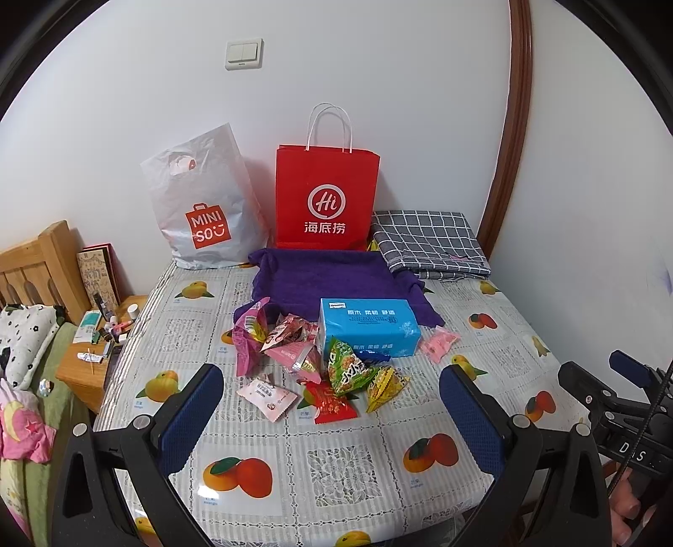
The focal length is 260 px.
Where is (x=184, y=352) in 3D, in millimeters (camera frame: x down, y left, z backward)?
(101, 246, -375)

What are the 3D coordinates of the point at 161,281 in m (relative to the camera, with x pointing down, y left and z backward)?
(-0.025, 0.406, -0.522)

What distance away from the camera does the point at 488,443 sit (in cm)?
6.2

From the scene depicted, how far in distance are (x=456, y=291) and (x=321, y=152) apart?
0.460m

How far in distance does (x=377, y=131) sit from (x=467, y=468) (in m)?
0.740

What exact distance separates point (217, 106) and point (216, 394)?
664 mm

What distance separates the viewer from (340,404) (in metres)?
0.316

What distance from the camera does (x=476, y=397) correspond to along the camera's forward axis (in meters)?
0.077

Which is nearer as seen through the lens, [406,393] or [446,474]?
[446,474]

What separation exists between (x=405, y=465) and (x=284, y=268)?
478 mm

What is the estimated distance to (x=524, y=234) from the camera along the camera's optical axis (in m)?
0.644

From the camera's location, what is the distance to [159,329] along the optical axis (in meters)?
0.404

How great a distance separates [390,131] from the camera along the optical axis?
1.905 ft

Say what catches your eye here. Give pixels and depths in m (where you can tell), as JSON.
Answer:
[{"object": "yellow packet", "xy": [384, 385], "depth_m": 0.317}, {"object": "white plastic bag", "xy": [206, 219], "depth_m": 0.507}, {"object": "fruit-print table", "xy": [349, 467], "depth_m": 0.264}, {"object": "red paper bag", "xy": [326, 197], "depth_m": 0.556}, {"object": "blue tissue box", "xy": [368, 328], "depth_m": 0.387}, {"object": "cluttered wooden nightstand", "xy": [96, 349]}]

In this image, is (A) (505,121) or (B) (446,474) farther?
(A) (505,121)

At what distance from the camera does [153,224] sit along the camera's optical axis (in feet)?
2.022

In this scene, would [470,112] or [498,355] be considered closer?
[498,355]

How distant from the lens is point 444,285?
617 mm
